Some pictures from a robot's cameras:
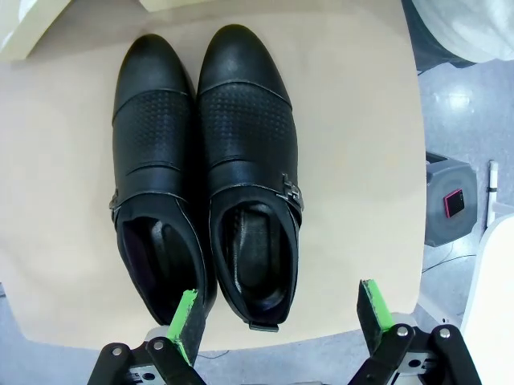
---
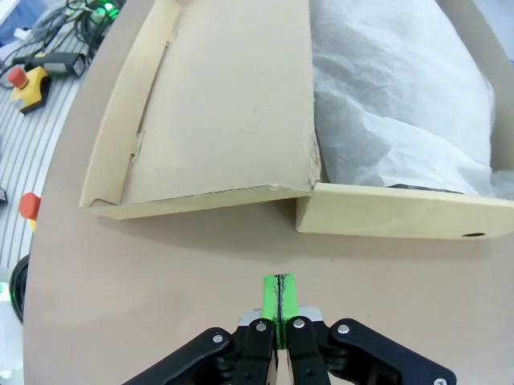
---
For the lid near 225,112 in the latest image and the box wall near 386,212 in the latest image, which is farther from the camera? lid
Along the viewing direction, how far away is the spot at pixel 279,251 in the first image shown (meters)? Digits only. 0.24
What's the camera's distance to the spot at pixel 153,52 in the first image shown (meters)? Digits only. 0.23
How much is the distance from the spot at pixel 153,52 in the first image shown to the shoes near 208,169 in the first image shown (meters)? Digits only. 0.13
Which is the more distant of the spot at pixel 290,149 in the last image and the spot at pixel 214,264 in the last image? spot at pixel 214,264 in the last image
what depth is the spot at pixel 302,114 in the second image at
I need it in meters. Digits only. 0.17
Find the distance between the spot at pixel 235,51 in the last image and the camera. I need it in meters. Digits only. 0.23
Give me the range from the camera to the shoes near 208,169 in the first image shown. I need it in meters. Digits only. 0.21
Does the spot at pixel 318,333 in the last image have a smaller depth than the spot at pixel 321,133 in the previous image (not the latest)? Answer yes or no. Yes
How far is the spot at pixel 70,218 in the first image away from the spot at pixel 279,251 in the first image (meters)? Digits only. 0.24
